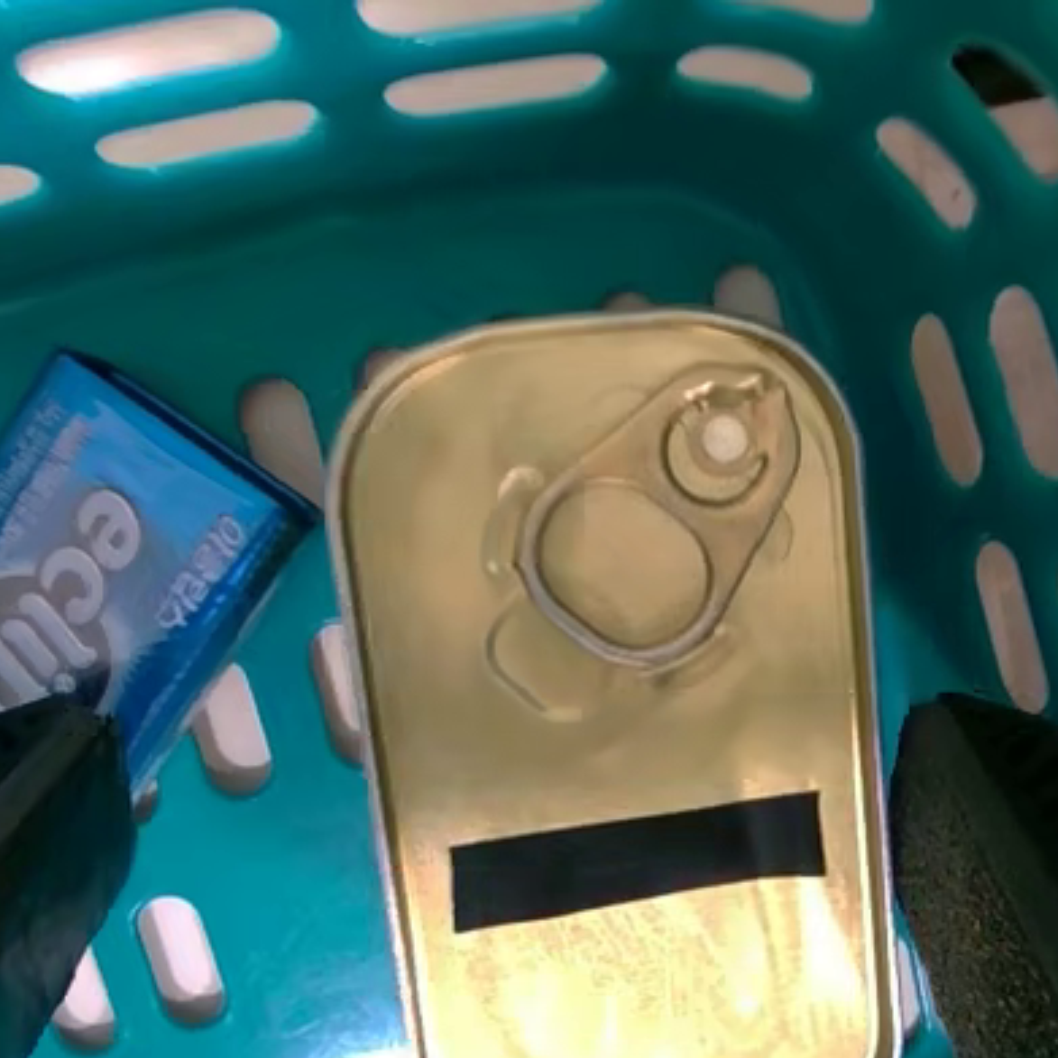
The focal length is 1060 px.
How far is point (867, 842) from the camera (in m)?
0.122
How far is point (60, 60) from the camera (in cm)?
10.3
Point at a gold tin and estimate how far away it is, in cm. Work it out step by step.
Pixel: (626, 1016)
Endpoints: (371, 795), (876, 732)
Size in the image = sqrt((876 - 371)**2 + (795 - 732)**2) = 509 px
Actual size ~ 5.7 cm
Distance from the camera = focal length * actual size / size in the image = 1060 * 5.7 / 509 = 11.9 cm
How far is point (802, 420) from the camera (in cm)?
11.4
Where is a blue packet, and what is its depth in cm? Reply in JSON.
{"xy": [74, 569], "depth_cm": 13.5}
